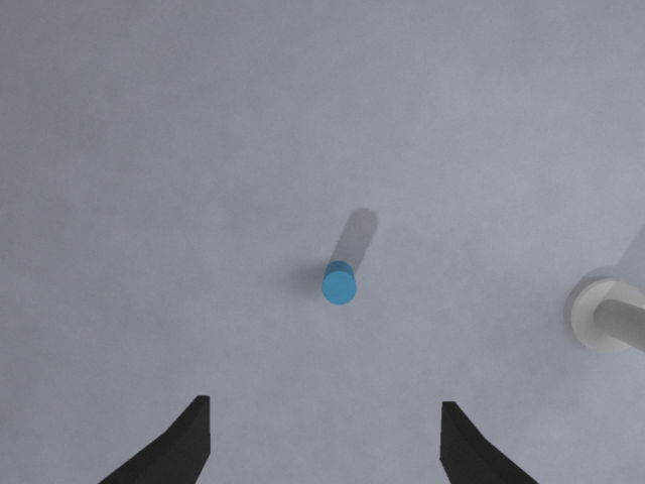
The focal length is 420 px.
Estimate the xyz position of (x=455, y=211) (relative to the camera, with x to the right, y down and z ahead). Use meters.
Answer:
(0.160, -0.037, 0.502)

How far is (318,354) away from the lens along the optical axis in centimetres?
52.3

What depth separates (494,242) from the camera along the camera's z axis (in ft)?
1.653

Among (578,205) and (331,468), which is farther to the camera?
(331,468)

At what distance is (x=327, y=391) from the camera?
52.7 centimetres

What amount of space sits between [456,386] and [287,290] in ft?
0.793

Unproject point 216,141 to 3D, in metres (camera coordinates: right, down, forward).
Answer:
(-0.129, -0.122, 0.506)

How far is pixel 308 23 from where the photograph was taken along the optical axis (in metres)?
0.491

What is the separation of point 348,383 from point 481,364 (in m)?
0.167

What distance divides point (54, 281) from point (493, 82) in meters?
0.591

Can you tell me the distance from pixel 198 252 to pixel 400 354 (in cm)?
28.2

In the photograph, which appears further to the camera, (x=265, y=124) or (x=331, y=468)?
(x=331, y=468)

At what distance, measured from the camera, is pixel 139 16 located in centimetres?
49.7

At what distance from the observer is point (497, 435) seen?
52.3 centimetres

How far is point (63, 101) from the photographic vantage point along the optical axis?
0.509m

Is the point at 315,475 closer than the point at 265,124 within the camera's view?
No

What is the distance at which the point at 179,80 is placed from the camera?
0.501 meters
